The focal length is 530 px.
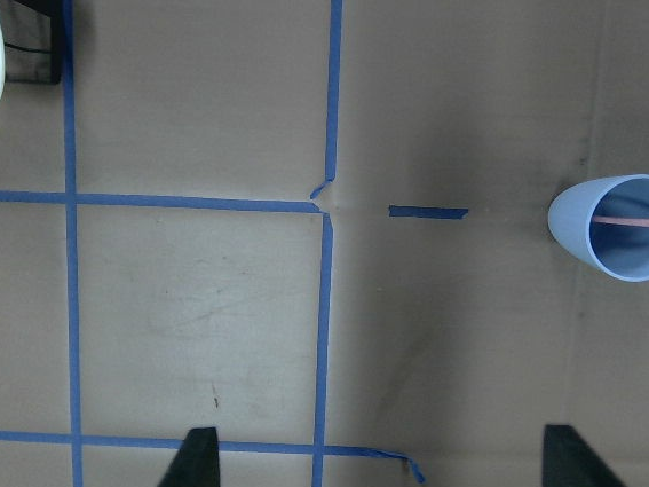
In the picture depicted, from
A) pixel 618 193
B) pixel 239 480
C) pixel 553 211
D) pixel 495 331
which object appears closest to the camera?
pixel 618 193

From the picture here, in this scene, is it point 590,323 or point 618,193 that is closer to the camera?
point 618,193

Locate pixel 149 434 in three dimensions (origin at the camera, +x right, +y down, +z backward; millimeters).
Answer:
(-173, 189, -533)

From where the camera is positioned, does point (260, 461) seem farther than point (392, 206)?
Yes

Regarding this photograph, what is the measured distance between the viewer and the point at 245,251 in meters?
0.502

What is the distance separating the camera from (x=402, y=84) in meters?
0.473

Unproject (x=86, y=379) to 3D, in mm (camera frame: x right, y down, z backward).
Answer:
(-232, 133, -527)

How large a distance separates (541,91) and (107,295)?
44.6 centimetres

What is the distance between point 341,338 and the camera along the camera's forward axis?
510 mm

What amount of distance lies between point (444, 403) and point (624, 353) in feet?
0.590

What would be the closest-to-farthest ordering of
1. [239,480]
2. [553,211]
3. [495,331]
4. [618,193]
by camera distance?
1. [618,193]
2. [553,211]
3. [495,331]
4. [239,480]

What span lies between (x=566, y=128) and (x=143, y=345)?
44.6 centimetres

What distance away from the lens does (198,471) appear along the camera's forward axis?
0.126 metres

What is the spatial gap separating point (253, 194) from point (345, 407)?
22.5cm

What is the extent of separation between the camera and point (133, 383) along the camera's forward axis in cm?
52.5

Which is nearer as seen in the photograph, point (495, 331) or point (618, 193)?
point (618, 193)

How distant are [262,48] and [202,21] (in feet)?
0.192

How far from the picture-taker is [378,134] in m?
0.481

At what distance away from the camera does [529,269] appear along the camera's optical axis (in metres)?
0.493

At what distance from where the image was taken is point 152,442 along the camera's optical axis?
53.4 cm

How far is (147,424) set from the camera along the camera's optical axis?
531 millimetres

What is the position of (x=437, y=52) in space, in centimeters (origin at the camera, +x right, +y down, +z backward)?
(10.1, -17.1, -46.8)

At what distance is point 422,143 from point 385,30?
10.6 centimetres
